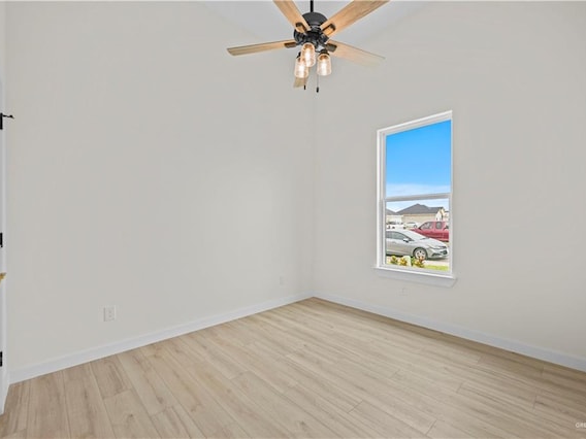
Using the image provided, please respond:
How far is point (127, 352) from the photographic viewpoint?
2674 millimetres

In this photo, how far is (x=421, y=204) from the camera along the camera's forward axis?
10.8ft

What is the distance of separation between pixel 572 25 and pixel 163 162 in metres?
3.75

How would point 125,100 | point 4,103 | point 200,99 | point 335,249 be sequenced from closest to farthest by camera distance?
1. point 4,103
2. point 125,100
3. point 200,99
4. point 335,249

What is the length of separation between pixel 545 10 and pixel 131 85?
12.2 ft

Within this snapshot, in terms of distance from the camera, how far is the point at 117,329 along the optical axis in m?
2.69

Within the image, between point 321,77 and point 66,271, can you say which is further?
point 321,77

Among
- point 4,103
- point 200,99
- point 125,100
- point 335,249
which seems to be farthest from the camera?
point 335,249

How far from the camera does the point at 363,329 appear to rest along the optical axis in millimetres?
3101

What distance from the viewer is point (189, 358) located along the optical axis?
8.37 feet

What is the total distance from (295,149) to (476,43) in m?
2.38

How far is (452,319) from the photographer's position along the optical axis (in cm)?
291

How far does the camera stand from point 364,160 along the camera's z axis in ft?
12.3

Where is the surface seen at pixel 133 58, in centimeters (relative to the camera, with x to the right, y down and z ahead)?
(-150, -153, 278)

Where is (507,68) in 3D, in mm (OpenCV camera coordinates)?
(1962, -1382, 2536)

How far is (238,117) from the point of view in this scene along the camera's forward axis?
11.6ft

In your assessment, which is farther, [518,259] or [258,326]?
[258,326]

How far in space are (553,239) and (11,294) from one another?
169 inches

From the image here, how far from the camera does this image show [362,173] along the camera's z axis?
12.4 ft

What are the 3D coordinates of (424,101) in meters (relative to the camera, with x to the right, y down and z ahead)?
(1.47, -1.31, 3.12)

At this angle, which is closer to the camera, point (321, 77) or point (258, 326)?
point (258, 326)

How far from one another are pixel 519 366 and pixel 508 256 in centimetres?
92

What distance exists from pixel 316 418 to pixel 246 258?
2158 millimetres
